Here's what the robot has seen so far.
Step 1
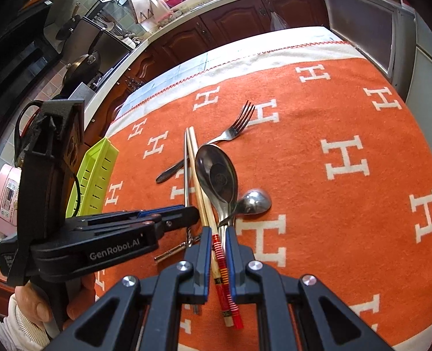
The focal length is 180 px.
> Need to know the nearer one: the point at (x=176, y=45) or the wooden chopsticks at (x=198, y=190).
The wooden chopsticks at (x=198, y=190)
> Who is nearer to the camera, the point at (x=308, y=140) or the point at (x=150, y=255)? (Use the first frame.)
The point at (x=308, y=140)
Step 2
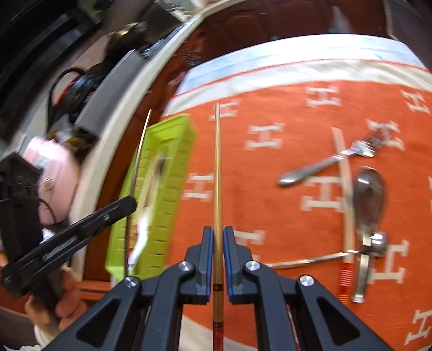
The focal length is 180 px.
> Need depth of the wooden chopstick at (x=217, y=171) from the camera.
0.140 m
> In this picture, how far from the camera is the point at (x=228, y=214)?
0.217 m
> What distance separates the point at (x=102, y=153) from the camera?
0.360 m
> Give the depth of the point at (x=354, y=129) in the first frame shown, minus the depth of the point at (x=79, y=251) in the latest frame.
-0.152 m
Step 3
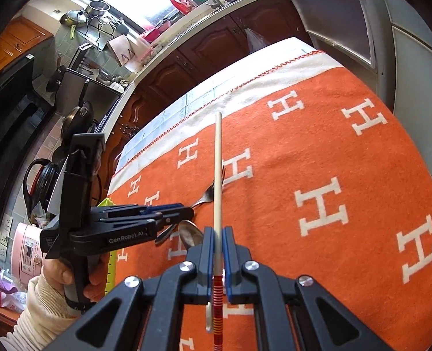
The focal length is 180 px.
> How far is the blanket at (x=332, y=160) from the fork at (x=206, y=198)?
0.153 m
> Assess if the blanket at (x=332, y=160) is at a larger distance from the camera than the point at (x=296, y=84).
Nope
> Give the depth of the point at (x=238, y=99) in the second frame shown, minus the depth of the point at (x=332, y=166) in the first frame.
0.161 m
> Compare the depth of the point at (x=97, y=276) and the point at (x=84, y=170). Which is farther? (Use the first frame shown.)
The point at (x=84, y=170)
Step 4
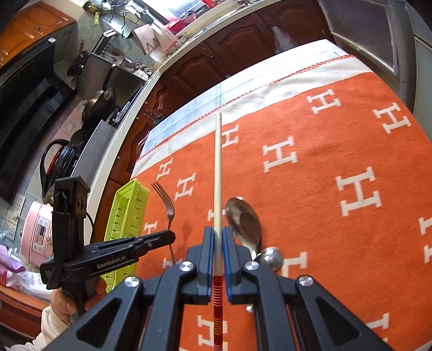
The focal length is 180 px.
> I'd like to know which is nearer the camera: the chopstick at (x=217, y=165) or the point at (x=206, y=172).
The chopstick at (x=217, y=165)
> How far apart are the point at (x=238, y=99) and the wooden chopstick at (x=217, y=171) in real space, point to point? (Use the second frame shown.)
0.210 m
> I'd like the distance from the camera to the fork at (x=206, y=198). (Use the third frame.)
0.222 m
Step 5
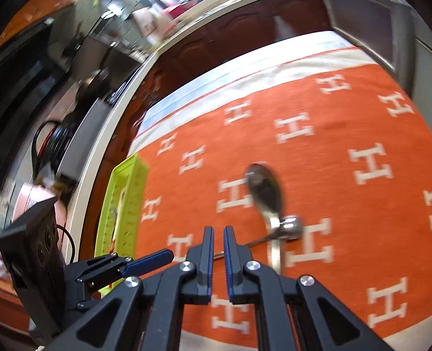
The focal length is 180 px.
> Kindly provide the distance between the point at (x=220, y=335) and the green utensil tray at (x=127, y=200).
0.271 m
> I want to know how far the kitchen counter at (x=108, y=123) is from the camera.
0.528 m
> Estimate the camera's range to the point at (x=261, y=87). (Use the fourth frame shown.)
0.314 m
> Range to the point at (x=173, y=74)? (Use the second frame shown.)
0.583 m
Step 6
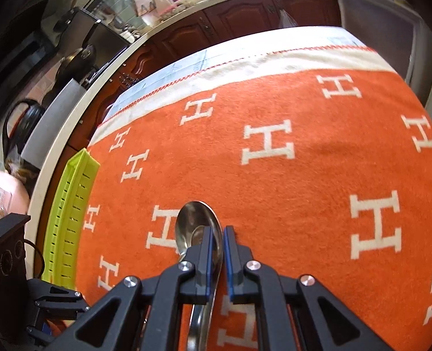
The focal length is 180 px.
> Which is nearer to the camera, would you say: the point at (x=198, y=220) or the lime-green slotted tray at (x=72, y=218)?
The point at (x=198, y=220)
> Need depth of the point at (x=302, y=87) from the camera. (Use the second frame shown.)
0.232 m
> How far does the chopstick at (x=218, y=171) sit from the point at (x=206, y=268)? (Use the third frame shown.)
0.079 m
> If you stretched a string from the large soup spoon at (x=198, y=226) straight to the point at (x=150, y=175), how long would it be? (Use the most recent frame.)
0.097 m
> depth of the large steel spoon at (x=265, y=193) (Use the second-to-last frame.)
0.175 m
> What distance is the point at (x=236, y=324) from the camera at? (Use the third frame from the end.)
0.141 m
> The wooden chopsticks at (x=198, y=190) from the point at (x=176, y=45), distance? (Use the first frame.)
1.093 m
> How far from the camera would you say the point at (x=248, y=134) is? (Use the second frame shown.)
0.253 m
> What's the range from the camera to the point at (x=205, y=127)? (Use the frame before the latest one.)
0.321 m
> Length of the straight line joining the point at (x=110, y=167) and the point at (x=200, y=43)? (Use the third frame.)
0.813 m
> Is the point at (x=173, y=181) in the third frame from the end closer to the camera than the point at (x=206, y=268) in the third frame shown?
Nope
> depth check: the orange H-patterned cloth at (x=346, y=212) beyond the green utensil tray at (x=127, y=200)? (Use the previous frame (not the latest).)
Nope
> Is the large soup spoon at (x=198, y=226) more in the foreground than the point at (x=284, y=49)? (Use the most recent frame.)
Yep
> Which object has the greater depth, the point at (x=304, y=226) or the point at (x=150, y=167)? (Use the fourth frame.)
The point at (x=150, y=167)
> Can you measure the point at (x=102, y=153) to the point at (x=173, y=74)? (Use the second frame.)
0.414 m
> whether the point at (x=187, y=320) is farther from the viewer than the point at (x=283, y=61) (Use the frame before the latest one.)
Nope
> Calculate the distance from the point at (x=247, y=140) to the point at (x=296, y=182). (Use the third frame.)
0.092 m
